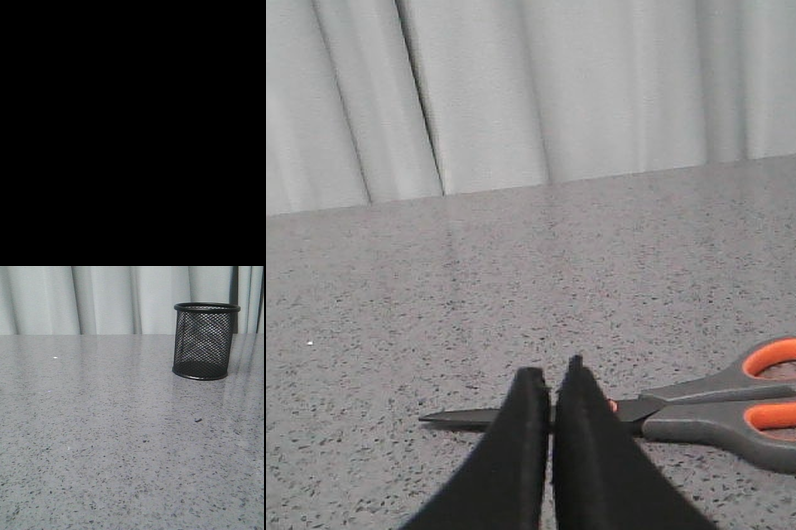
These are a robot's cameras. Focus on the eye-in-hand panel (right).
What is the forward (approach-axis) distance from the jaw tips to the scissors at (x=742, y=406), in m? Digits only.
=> 0.110
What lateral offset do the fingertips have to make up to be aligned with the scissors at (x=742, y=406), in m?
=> right: 0.077
